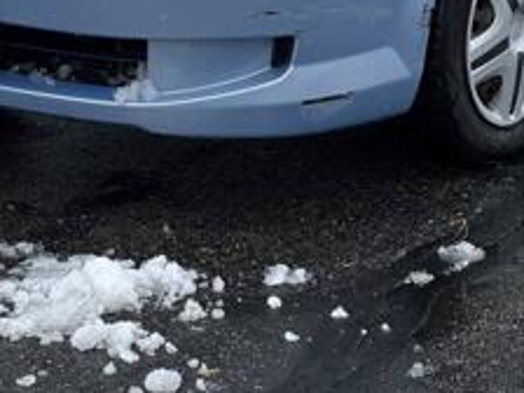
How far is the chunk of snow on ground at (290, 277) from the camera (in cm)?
375.6
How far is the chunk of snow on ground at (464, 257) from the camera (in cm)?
382.2
